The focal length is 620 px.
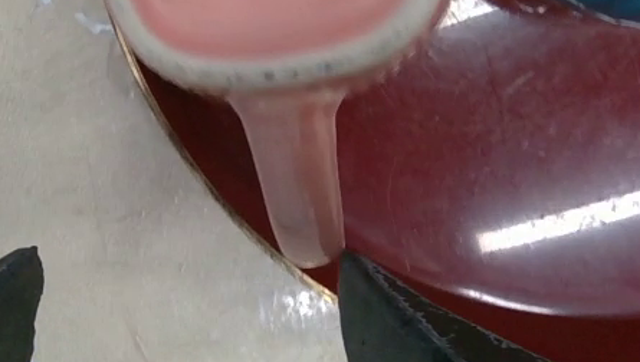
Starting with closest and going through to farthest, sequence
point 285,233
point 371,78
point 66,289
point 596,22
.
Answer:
1. point 371,78
2. point 285,233
3. point 596,22
4. point 66,289

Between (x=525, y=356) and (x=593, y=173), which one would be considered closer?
(x=525, y=356)

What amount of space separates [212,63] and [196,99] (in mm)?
97

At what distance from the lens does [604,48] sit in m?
0.190

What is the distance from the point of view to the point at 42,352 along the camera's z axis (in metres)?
0.219

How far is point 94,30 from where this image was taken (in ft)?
0.612

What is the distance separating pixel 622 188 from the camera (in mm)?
202

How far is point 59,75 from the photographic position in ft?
0.624

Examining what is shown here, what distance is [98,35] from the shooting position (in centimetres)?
18.7

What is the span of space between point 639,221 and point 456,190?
55 millimetres

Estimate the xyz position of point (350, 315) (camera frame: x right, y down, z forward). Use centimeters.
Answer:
(0.6, 2.8, 13.4)

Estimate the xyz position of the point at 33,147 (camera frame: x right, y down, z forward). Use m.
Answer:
(-0.097, -0.011, 0.197)

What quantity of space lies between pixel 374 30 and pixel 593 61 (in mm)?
129

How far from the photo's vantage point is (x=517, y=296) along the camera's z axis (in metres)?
0.212

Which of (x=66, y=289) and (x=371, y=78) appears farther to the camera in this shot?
(x=66, y=289)

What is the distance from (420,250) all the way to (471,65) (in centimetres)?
6.0

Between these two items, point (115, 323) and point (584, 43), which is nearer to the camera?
point (584, 43)

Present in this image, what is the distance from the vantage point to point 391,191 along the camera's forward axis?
0.659 ft

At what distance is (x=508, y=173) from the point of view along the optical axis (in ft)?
0.656

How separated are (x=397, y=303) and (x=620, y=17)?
0.084 metres

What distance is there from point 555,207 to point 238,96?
0.462 feet

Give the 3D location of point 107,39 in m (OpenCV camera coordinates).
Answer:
(-0.068, -0.045, 0.187)

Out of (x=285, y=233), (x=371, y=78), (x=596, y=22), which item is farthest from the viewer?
(x=596, y=22)
